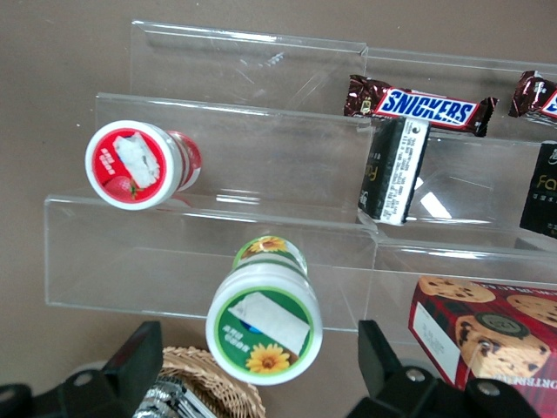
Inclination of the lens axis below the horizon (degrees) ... 81 deg
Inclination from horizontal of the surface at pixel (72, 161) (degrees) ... 0 deg
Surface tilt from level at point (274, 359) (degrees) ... 1 deg
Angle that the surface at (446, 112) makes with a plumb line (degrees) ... 86 deg
